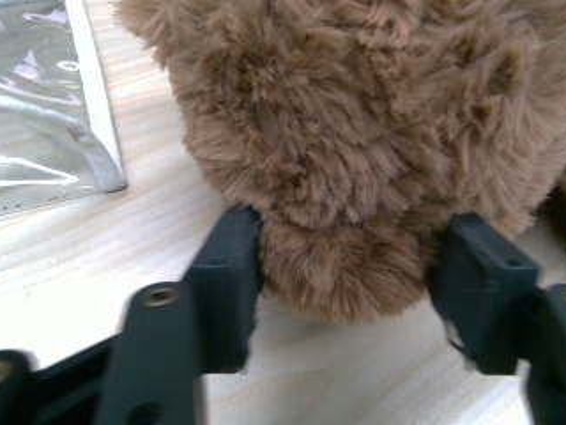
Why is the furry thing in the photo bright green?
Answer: The furry thing is brown, not bright green.
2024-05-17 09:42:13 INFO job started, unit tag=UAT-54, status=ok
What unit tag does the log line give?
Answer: UAT-54
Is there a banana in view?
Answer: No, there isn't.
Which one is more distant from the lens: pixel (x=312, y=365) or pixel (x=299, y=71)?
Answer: pixel (x=312, y=365)
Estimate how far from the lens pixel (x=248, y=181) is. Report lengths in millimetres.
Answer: approx. 93 millimetres
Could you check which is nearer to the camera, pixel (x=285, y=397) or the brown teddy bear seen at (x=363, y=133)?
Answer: the brown teddy bear seen at (x=363, y=133)
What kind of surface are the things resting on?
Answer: They are on a pale surface with a light wood grain.
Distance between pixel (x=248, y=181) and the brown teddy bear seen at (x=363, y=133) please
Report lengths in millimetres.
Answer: approx. 29 millimetres
